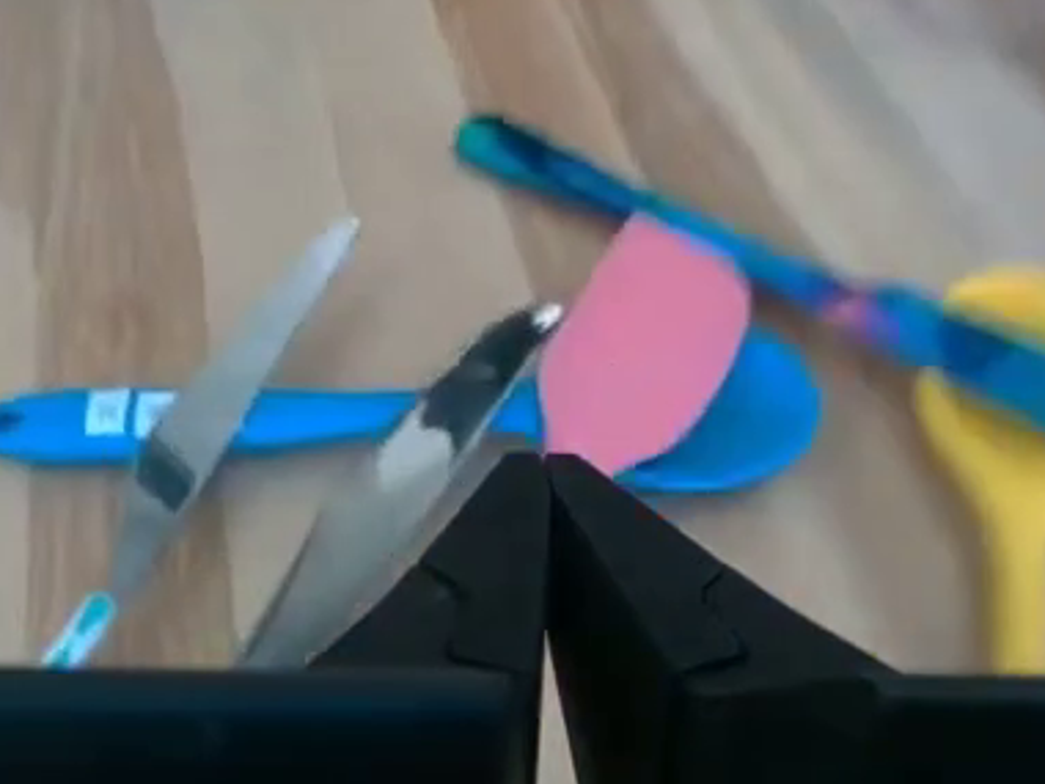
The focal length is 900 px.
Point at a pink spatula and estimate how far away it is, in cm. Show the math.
Location: (644, 342)
Edge pixels: (569, 313), (709, 400)
Span in pixels = sqrt((709 - 569)^2 + (400 - 313)^2) = 165 px
True span: about 3.8 cm
Depth = focal length * true span / span in pixels = 900 * 3.8 / 165 = 20.7 cm
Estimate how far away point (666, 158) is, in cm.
27.0
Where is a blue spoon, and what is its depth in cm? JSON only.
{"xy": [70, 427], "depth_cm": 21.3}
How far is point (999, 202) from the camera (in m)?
0.26
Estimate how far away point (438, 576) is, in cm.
7.2
